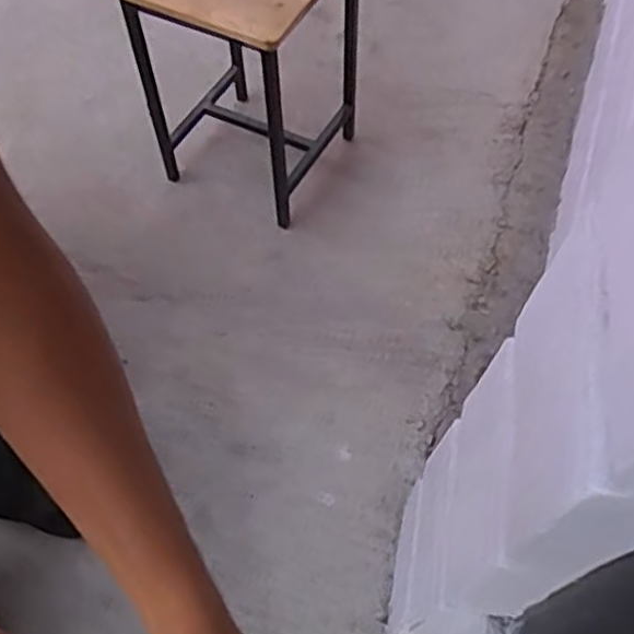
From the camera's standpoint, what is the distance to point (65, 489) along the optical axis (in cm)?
39.1

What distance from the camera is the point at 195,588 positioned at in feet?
1.270

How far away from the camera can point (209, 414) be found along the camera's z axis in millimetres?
1208

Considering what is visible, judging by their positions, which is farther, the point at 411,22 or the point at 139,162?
the point at 411,22

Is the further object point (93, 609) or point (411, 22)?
point (411, 22)

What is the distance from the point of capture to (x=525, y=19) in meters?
1.669

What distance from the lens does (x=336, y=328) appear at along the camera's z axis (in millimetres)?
1272

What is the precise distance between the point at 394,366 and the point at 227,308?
303mm

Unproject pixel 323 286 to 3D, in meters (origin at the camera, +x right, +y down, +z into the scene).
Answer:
(0.010, -0.053, 1.305)

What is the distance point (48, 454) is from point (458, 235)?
1080mm

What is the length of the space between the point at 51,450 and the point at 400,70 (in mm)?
1380

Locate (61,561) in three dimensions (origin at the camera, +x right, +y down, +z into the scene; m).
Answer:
(-0.377, 0.361, 1.085)

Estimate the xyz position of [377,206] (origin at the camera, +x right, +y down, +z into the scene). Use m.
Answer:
(0.113, -0.209, 1.411)

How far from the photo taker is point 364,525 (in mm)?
1104

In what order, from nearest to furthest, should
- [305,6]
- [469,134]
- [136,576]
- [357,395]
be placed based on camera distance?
[136,576] → [305,6] → [357,395] → [469,134]

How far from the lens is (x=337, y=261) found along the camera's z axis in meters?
1.343

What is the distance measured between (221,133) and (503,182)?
54.5cm

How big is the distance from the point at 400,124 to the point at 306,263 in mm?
405

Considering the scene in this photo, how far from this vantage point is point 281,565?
1090mm

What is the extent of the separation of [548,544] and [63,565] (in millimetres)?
810

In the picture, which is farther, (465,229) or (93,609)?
(465,229)

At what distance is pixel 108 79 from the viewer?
1610mm

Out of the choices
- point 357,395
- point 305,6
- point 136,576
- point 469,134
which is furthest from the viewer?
point 469,134
